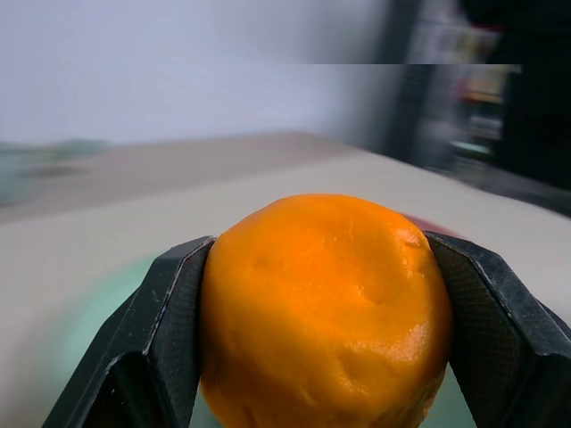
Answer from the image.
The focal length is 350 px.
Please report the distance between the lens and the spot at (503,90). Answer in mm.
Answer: Around 857 millimetres.
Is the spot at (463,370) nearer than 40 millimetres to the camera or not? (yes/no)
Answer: no
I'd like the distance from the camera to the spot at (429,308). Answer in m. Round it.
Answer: That's 0.07 metres.
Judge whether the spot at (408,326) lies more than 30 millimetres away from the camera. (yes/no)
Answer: yes
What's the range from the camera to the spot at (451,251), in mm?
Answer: 80 millimetres, roughly.
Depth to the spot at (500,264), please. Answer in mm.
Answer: Somewhere near 72 millimetres.
